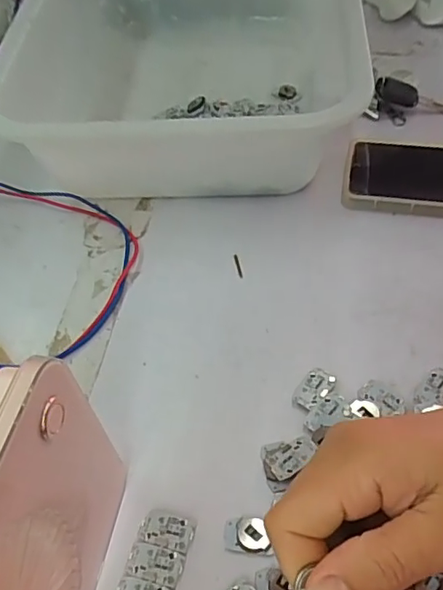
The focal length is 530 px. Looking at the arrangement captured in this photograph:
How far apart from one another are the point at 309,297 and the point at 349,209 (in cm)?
10.1

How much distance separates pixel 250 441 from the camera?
0.320 m

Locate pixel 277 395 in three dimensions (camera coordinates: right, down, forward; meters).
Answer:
(0.037, 0.066, 0.339)

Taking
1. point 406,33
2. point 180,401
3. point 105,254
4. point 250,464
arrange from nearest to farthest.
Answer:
1. point 250,464
2. point 180,401
3. point 105,254
4. point 406,33

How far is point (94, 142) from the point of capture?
39.8 cm

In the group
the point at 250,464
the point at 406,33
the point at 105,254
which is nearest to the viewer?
the point at 250,464

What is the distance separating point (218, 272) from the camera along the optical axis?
0.417 meters

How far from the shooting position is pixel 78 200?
0.473 meters

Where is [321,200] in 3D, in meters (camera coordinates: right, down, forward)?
(0.085, -0.079, 0.461)

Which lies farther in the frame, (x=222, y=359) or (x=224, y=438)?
(x=222, y=359)

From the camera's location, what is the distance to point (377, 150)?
475mm

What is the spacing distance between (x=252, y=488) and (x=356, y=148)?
31.1 cm

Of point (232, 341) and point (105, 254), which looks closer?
point (232, 341)

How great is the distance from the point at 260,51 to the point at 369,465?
0.549 meters

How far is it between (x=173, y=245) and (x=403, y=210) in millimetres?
189

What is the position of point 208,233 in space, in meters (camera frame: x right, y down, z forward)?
(-0.011, -0.050, 0.451)

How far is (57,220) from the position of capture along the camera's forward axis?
0.473m

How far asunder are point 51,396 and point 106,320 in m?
0.182

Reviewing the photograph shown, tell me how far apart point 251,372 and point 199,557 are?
0.125 m

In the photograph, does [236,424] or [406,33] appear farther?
[406,33]

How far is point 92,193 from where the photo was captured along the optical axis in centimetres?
48.0

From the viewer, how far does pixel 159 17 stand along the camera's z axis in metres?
0.676

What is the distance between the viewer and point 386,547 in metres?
0.177
